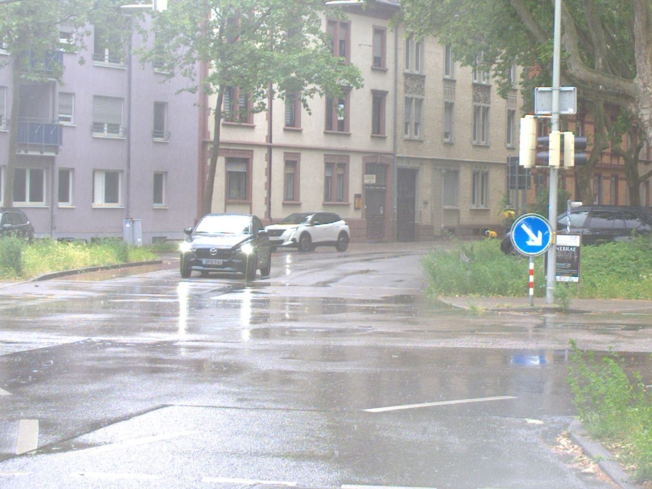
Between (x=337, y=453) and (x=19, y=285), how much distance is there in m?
20.5

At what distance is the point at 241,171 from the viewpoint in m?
74.6

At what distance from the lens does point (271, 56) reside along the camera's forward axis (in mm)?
62773

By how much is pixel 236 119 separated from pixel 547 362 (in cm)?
4743

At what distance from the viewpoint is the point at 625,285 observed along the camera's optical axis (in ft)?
105

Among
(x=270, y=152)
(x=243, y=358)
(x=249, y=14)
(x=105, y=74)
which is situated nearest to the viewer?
(x=243, y=358)

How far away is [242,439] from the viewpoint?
1088 cm

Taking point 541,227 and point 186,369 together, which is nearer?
point 186,369

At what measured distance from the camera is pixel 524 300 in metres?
27.6

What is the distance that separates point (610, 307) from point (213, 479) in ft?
62.1

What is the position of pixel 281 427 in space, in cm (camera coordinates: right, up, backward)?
(-30, -121, -1163)

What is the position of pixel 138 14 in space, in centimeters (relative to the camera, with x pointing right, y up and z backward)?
(-727, 888, -6773)

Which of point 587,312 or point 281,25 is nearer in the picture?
point 587,312

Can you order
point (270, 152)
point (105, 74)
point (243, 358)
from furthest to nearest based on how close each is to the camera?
point (270, 152) → point (105, 74) → point (243, 358)

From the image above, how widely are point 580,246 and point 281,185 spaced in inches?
1790

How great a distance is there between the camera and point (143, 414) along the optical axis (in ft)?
39.3

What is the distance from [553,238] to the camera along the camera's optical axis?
90.5 ft

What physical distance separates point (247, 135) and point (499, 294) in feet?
142

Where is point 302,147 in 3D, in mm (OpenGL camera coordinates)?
(-1059, 4360, -78604)

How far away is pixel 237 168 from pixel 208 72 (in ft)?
33.5

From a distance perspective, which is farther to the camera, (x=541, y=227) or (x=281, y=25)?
(x=281, y=25)

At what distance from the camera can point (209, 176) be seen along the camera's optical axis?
72.8 m

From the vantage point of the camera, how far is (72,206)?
214 feet
